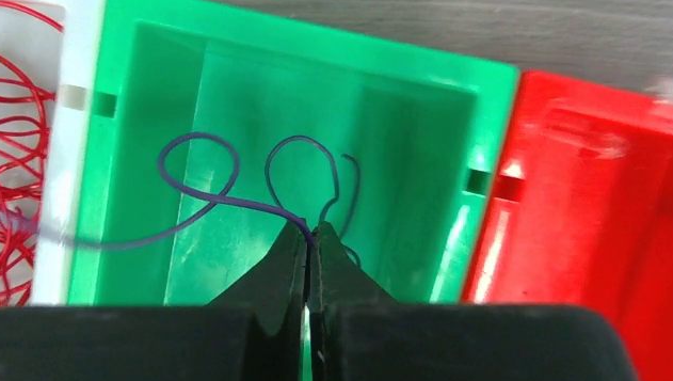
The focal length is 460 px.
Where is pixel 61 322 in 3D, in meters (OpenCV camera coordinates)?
(-0.020, 0.010, 0.033)

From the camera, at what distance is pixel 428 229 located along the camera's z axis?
0.517ft

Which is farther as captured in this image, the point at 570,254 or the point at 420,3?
the point at 570,254

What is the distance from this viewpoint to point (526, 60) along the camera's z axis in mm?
210

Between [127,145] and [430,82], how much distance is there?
93mm

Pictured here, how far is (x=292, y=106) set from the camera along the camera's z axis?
0.209 m

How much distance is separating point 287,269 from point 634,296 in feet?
0.644

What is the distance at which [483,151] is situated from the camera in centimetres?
13.8

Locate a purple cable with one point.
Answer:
(211, 196)

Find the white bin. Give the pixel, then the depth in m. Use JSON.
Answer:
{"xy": [78, 31], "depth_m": 0.126}

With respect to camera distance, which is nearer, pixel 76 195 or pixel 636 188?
pixel 76 195

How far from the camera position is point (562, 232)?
0.224m

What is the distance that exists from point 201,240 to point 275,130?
63mm

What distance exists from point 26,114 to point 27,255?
0.064 metres

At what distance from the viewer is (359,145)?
21.3cm

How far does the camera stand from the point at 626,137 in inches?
8.34

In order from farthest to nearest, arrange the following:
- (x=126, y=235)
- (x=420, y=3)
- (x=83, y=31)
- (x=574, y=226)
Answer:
1. (x=574, y=226)
2. (x=420, y=3)
3. (x=126, y=235)
4. (x=83, y=31)

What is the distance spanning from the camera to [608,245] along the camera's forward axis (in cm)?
22.7

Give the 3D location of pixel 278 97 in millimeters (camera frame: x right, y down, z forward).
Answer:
(-26, -42, 207)
